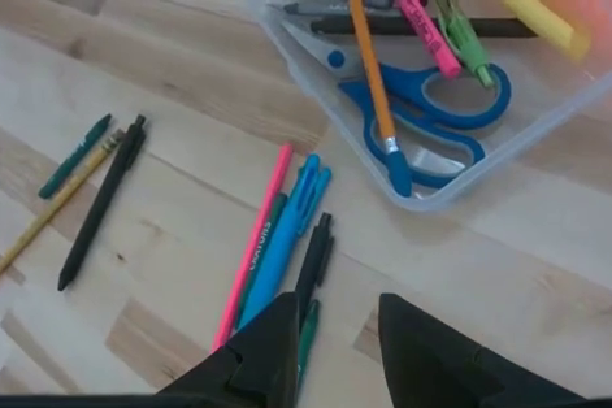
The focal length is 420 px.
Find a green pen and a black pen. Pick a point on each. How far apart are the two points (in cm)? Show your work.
Green pen: pixel (61, 173), depth: about 34.1 cm
Black pen: pixel (134, 137), depth: about 31.8 cm
Offset across the image: about 7.2 cm
Depth offset = 34.1 - 31.8 = 2.3 cm
Distance = sqrt(offset across the image^2 + depth offset^2) = sqrt(7.2^2 + 2.3^2) = 7.6 cm
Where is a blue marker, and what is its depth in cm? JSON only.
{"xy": [313, 181], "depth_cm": 25.5}
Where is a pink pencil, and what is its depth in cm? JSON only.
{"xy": [276, 182], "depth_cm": 26.9}
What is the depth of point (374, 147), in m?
0.245
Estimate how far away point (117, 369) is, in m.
0.283
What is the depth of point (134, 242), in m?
0.303
